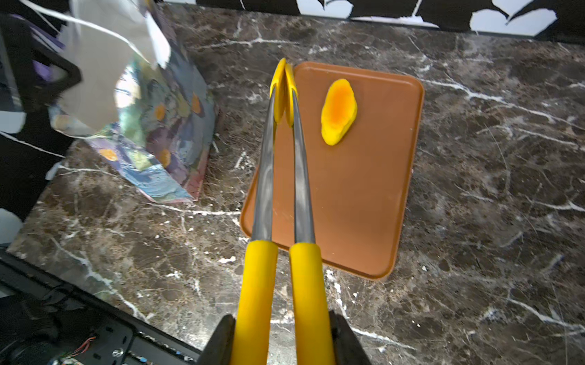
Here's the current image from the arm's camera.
**Question:** From where this photo was taken, how far away is the spot at pixel [470, 329]?
**Answer:** About 33.9 centimeters

**Question:** what is distance of the brown tray at [363, 194] to the camera
**Answer:** About 41.8 centimeters

**Question:** Say how much deeper the spot at pixel [362, 214] sits than the spot at pixel [185, 134].
**Answer:** About 6.3 centimeters

**Question:** For this image, is the spot at pixel [449, 25] less than 40 centimeters away from the camera? Return a boolean.
**Answer:** False

**Question:** So how far away from us is the spot at pixel [167, 248] in this picture?
**Answer:** About 42.0 centimeters

**Question:** Distance of the spot at pixel [64, 264] from the lens?
**Answer:** About 42.6 centimeters

**Question:** What's the distance from my viewpoint to the spot at pixel [39, 158]?
**Answer:** About 51.6 centimeters

